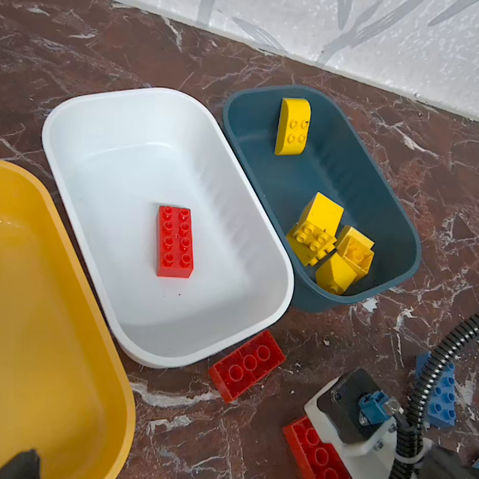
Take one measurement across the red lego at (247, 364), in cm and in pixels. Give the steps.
Physical size ≈ 6.8 cm
Opposite edges: (217, 386), (277, 344)
Apparent size = √((277 - 217)² + (386 - 344)²) = 73 px
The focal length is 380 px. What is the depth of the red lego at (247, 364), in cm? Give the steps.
Distance from the camera = focal length × physical size / apparent size = 380 × 6.8 / 73 = 35.4 cm
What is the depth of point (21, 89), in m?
0.409
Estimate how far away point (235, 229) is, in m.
0.395
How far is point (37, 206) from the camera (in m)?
0.307
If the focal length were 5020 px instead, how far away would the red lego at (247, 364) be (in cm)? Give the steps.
Distance from the camera = focal length × physical size / apparent size = 5020 × 6.8 / 73 = 467.6 cm
